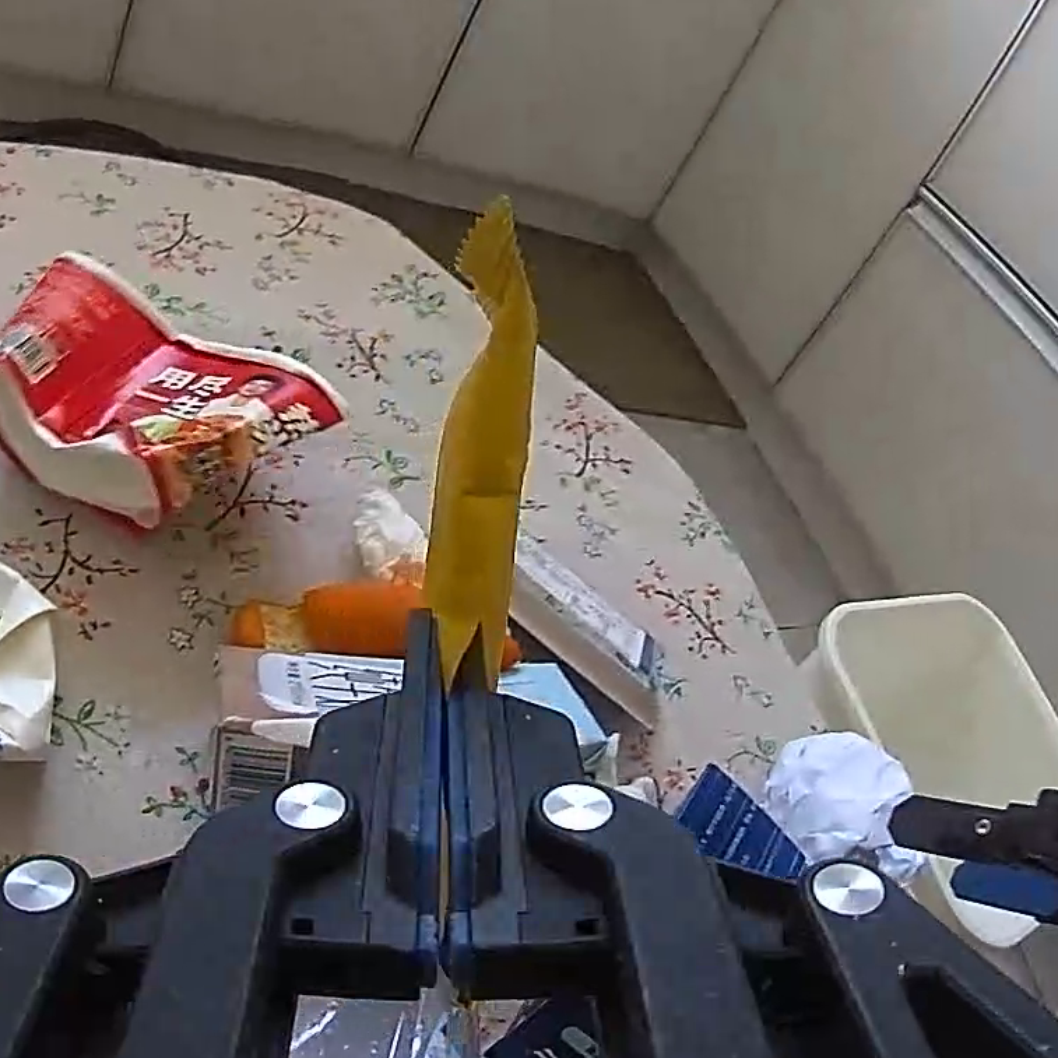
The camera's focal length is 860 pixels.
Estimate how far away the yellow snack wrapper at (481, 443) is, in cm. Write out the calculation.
Physical size ≈ 1.2 cm
Opposite edges: (440, 439), (530, 449)
Size in the image = √((530 − 440)² + (449 − 439)²) = 91 px
Distance = focal length × physical size / size in the image = 860 × 1.2 / 91 = 11.3 cm
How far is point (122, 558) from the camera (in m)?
0.300
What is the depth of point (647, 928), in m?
0.062
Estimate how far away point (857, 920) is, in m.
0.061
